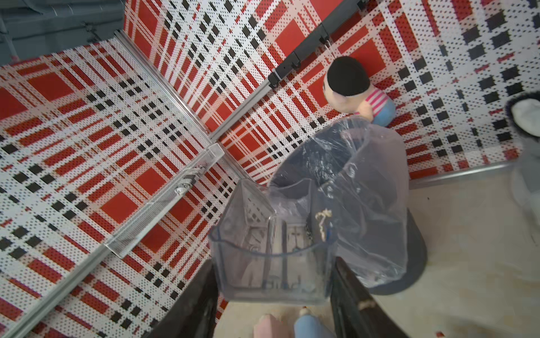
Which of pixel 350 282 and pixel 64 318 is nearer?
pixel 350 282

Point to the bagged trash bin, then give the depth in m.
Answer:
[374,188], 0.269 m

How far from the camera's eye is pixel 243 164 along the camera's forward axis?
2.932 feet

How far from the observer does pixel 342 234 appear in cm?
28.3

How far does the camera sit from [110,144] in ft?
2.09

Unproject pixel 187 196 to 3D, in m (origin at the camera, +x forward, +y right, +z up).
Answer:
(0.745, -0.332, -0.110)

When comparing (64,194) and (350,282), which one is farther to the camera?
(64,194)

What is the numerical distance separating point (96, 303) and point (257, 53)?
784 millimetres

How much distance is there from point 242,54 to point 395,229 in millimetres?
556

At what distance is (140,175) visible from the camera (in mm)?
664

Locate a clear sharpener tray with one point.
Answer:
(272, 257)

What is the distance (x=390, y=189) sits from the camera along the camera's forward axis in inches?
10.97

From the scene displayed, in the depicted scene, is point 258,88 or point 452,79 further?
point 258,88

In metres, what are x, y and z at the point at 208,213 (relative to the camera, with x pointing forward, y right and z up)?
(0.783, -0.264, -0.182)

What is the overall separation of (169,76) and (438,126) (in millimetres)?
923

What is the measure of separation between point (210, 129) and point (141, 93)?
286 millimetres

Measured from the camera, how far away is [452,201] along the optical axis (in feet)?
1.42

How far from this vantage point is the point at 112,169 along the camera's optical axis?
62.0 centimetres

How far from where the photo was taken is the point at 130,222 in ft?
1.87
